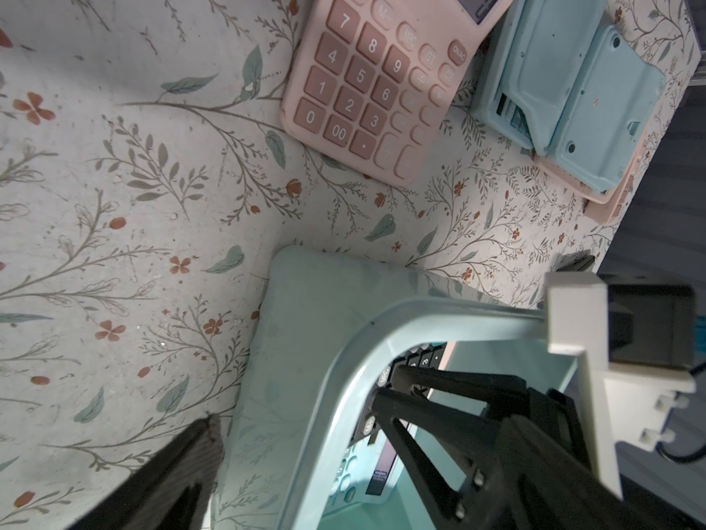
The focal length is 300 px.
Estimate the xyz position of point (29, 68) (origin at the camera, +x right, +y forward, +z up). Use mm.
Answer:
(-142, 131, 81)

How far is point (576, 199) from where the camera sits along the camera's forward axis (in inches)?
16.99

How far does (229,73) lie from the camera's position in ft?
0.552

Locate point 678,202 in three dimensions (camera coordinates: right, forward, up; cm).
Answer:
(61.4, 55.5, 11.0)

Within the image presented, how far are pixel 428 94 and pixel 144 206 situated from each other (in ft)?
0.653

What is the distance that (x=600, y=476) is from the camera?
115mm

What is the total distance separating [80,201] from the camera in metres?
0.155

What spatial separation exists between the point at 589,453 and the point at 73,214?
266 millimetres

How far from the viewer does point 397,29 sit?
0.185 m

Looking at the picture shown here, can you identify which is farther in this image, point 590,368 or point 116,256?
point 116,256

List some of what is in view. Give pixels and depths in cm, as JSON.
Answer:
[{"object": "pink calculator", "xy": [372, 82], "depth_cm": 19.3}]

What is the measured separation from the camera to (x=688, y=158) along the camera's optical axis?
550 mm

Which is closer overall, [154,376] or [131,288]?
[131,288]

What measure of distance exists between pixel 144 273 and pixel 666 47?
2.222 ft

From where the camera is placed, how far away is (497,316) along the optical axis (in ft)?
0.406

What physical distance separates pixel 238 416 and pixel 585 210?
530mm

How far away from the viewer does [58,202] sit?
0.494ft

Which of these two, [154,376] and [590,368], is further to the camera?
[154,376]
